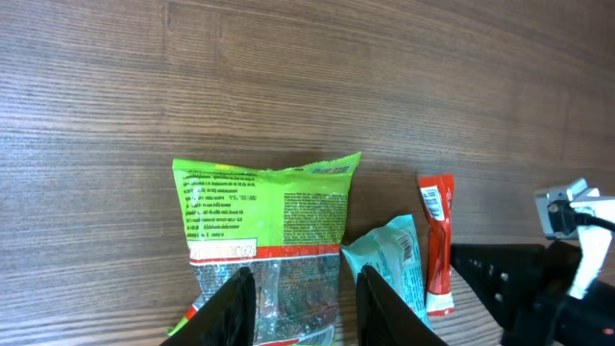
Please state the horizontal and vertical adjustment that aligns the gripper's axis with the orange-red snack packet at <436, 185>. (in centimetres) Go 12.3 centimetres to the right and 6.9 centimetres down.
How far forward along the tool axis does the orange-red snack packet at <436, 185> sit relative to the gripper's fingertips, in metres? 0.191 metres or so.
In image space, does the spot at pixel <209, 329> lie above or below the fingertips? In the picture, the spot at pixel <209, 329> is below the fingertips.
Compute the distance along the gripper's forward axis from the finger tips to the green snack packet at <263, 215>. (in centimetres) 11.6 centimetres in the pointing direction.
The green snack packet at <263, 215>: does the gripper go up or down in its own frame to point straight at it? For pointing at the green snack packet at <263, 215>, the required vertical shift in the end effector's frame is down.
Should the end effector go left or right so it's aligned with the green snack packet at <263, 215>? Should be left.
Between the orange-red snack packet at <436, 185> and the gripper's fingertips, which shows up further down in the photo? The gripper's fingertips are further down in the photo.
